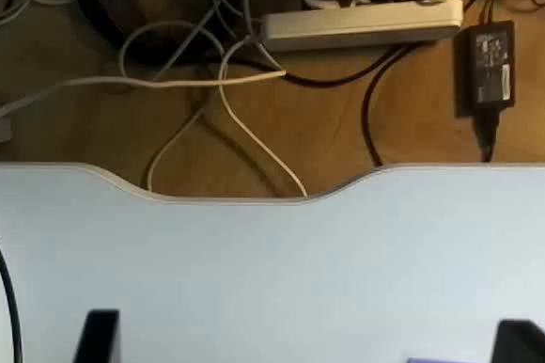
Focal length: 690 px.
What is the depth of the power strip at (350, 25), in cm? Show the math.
Actual size ≈ 31.2 cm
Edges: (262, 33), (462, 17)
Size in the image = √((462 − 262)² + (33 − 17)²) = 201 px
Depth = focal length × actual size / size in the image = 690 × 31.2 / 201 = 107.1 cm
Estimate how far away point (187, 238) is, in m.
0.584
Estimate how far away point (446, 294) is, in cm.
54.8
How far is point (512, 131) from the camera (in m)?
1.178
